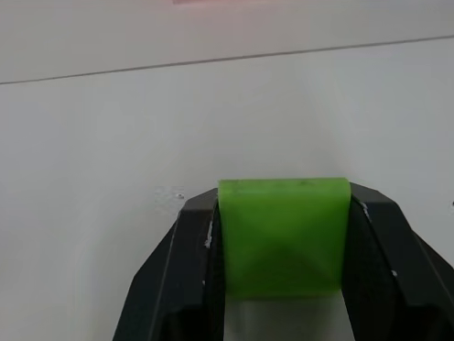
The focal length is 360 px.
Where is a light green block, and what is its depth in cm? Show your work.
Location: (283, 236)
Edges: (284, 178), (286, 297)
Size in pixels = sqrt((286 - 284)^2 + (297 - 178)^2) = 119 px
Physical size ≈ 2.9 cm
Distance from the camera = focal length * physical size / size in pixels = 360 * 2.9 / 119 = 8.8 cm
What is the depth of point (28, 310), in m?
0.094
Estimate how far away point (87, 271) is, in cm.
10.0
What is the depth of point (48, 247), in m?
0.104
